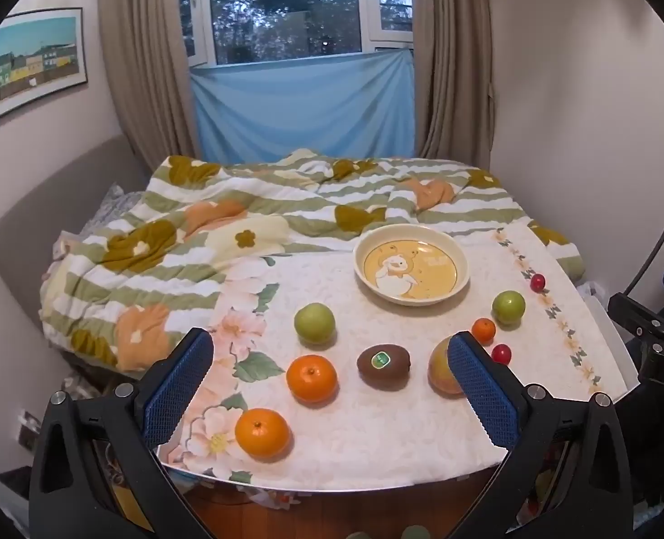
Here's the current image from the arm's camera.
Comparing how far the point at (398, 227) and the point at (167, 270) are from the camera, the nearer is the point at (398, 227).
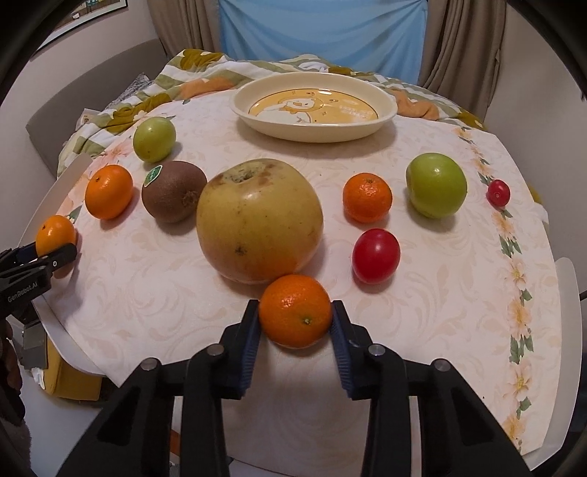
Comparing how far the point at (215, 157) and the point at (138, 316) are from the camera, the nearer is the point at (138, 316).
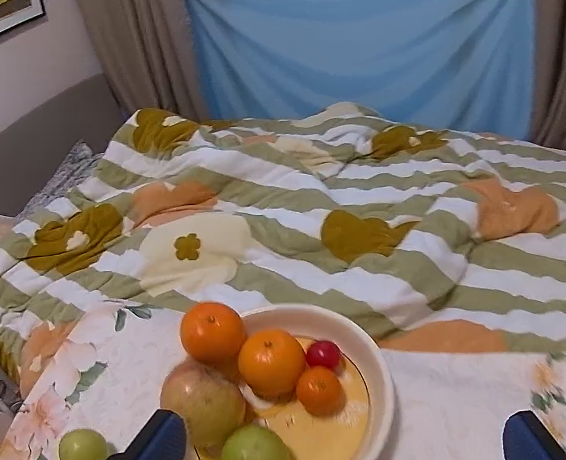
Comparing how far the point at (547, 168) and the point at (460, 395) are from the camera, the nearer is the point at (460, 395).
